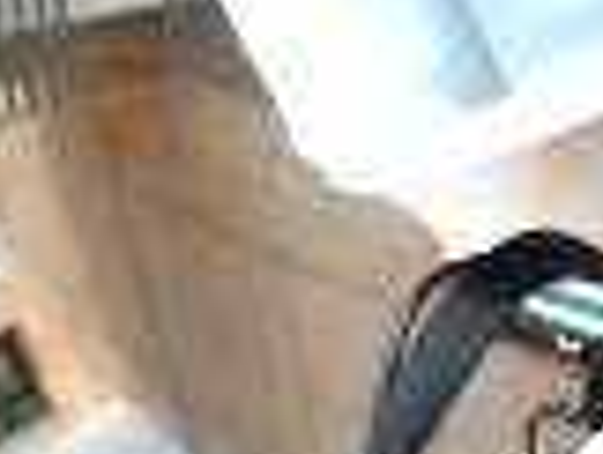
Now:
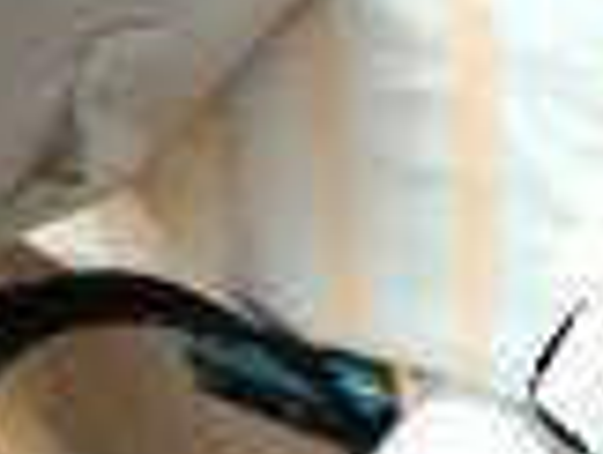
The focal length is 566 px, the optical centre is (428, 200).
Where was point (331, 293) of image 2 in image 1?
out of view
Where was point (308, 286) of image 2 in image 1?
out of view
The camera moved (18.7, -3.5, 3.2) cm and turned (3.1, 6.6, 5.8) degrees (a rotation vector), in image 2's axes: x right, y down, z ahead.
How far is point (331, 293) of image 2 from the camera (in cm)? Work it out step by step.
Match in image 1: out of view, so can't triangulate
Depth by eye: about 27.6 cm
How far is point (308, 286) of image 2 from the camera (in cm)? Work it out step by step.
Match in image 1: out of view, so can't triangulate
Depth by eye: about 28.1 cm
